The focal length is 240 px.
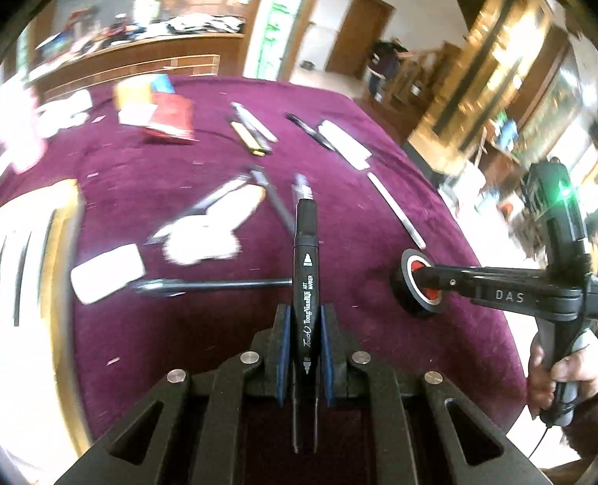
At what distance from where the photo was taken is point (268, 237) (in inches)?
9.53

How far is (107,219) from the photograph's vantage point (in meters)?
0.199

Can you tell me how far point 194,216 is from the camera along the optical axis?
0.207m

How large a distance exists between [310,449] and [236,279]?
0.502ft

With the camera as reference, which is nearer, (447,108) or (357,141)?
(357,141)

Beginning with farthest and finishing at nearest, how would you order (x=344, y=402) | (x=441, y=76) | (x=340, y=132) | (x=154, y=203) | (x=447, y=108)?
(x=441, y=76)
(x=447, y=108)
(x=340, y=132)
(x=154, y=203)
(x=344, y=402)

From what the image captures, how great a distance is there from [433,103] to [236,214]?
232.0 centimetres

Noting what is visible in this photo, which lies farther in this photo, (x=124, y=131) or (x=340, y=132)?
(x=340, y=132)

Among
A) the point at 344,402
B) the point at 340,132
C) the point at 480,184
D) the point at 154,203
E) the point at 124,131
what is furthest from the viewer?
the point at 480,184

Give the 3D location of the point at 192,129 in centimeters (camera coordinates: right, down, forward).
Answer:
(-17.3, -18.6, 33.0)

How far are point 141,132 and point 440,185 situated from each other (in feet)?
7.778

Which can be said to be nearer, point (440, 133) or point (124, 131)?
point (124, 131)

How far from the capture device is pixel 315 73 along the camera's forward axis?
3463 mm

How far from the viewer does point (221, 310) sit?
185 mm

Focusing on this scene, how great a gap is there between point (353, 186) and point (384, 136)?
25.8 cm

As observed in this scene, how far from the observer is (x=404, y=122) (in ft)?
7.896

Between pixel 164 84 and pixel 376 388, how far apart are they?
0.547 metres

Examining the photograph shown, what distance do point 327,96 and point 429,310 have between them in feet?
2.037

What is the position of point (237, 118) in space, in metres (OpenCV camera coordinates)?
(-0.110, -0.224, 0.378)

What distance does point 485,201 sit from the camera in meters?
1.996

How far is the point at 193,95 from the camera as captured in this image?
0.409 metres

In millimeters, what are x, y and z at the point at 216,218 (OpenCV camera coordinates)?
(-76, -23, 210)

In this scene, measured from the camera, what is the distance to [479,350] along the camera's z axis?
0.219m
